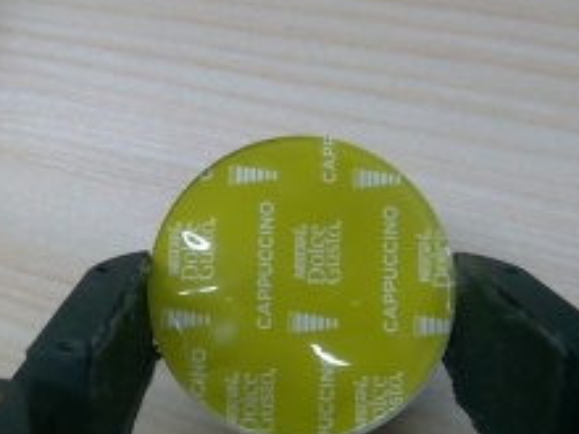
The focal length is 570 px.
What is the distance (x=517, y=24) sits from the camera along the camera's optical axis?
0.169m

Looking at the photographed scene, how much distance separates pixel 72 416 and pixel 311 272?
0.039m

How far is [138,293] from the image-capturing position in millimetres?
82

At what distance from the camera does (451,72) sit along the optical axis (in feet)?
0.530

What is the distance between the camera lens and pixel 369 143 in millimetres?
152

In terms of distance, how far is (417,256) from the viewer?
0.087 metres

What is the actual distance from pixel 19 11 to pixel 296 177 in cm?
13.3

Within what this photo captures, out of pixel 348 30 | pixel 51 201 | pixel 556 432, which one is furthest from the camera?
pixel 348 30

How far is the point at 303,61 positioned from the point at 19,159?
8.2 cm

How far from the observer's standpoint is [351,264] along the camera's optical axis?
3.38 inches

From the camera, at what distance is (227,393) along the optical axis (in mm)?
83

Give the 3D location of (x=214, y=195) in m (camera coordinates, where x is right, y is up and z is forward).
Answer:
(-0.012, 0.003, 0.089)

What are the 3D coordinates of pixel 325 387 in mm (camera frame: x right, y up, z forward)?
(5, -25, 82)

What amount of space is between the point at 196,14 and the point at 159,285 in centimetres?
11.1

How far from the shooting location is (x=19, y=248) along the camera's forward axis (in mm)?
139

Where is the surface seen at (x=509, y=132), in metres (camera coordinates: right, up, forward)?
(0.056, 0.021, 0.153)

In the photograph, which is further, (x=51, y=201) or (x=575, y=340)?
(x=51, y=201)

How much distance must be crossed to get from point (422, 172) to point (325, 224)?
0.069m

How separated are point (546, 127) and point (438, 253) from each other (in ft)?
0.274

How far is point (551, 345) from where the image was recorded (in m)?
0.070

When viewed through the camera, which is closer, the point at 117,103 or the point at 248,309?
the point at 248,309

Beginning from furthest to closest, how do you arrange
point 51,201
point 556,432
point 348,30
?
point 348,30 > point 51,201 > point 556,432

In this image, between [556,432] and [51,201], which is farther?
[51,201]
